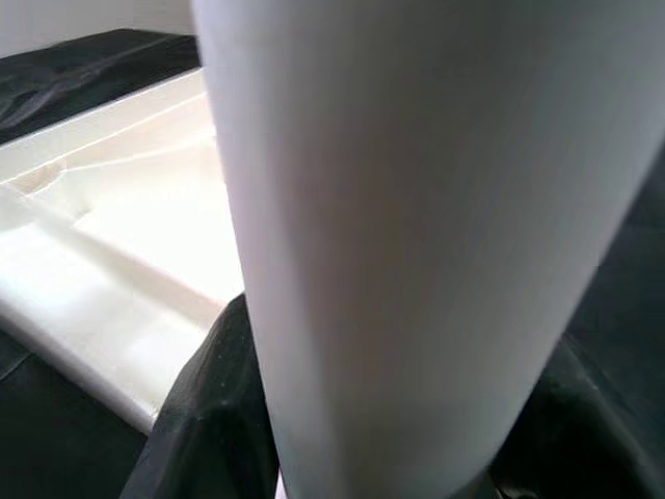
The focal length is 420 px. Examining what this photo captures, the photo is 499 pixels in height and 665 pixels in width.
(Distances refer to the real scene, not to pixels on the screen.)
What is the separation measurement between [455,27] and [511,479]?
6.2 centimetres

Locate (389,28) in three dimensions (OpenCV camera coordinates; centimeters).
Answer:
(0.6, -2.2, 4.2)

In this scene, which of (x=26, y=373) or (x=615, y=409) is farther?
(x=26, y=373)

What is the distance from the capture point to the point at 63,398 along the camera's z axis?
18.1 centimetres

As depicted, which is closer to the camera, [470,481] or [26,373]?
[470,481]

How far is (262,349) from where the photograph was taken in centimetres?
6.0

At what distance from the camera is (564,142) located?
0.047 metres

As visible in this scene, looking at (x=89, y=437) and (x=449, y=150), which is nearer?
(x=449, y=150)

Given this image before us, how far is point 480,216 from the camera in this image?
0.050 metres

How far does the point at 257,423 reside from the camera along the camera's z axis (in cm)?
6.1

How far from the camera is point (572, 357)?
61 millimetres

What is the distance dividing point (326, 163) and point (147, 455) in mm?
45

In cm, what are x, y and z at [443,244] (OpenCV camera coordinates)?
(1.3, 0.0, 5.1)

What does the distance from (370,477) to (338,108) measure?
49 millimetres

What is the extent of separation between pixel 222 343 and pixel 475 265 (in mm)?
39

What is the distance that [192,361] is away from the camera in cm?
6.5

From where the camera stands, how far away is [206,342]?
0.067 meters

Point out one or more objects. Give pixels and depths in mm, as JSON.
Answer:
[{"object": "leg", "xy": [416, 230], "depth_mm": 50}]
